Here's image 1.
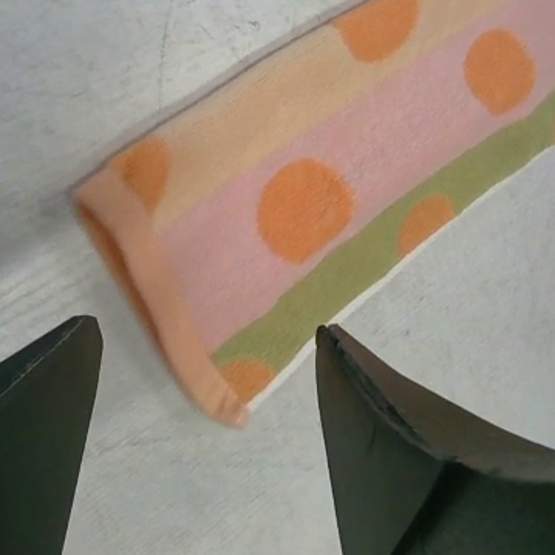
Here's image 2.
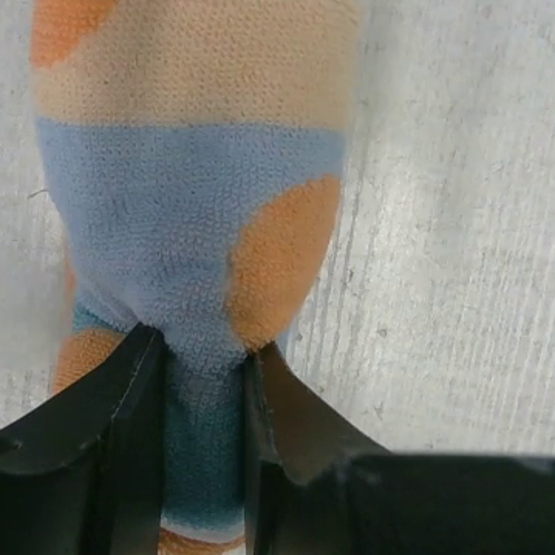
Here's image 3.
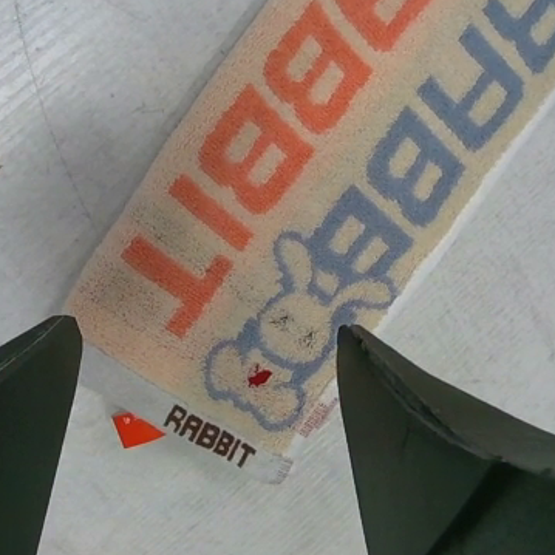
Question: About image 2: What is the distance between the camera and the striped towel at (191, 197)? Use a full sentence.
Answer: Seen from the camera, the striped towel at (191, 197) lies at a depth of 0.111 meters.

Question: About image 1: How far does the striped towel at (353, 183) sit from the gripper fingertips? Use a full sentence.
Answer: The striped towel at (353, 183) sits 0.155 meters from the gripper's fingertips.

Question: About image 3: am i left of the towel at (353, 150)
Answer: yes

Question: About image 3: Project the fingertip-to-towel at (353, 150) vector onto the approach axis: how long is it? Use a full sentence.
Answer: Along where the gripper points, the separation between its tips and the towel at (353, 150) is 0.115 meters.

